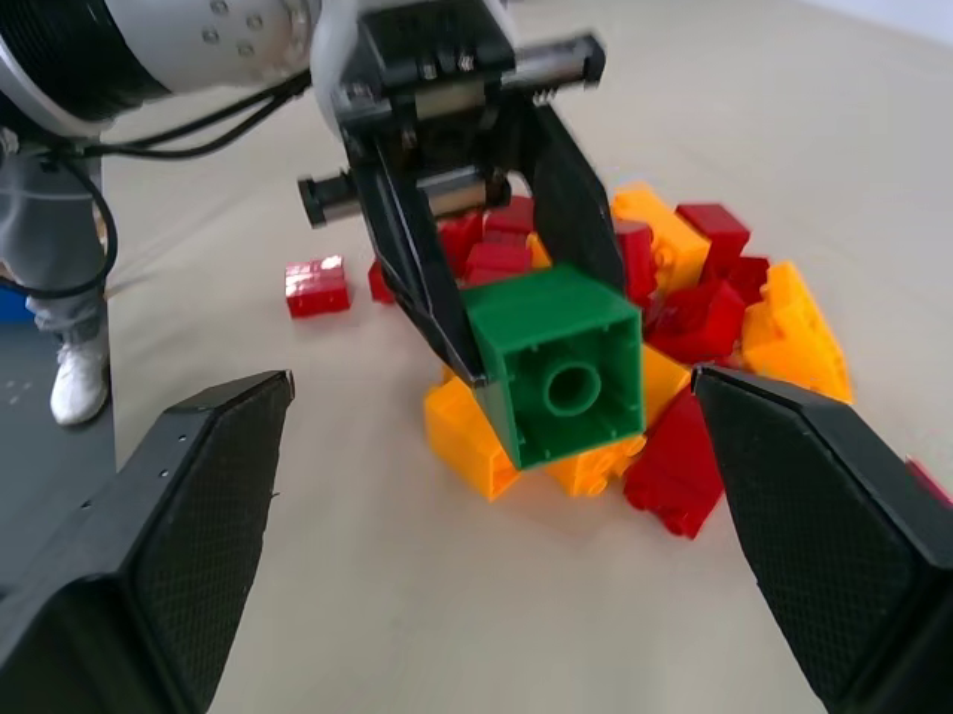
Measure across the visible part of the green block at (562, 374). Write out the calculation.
Real size ≈ 4.7 cm
Edge pixels: (536, 273), (583, 452)
Size in the image = √((583 − 536)² + (452 − 273)²) = 185 px
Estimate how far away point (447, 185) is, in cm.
17.9
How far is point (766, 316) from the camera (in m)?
0.243
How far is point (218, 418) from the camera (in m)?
0.074
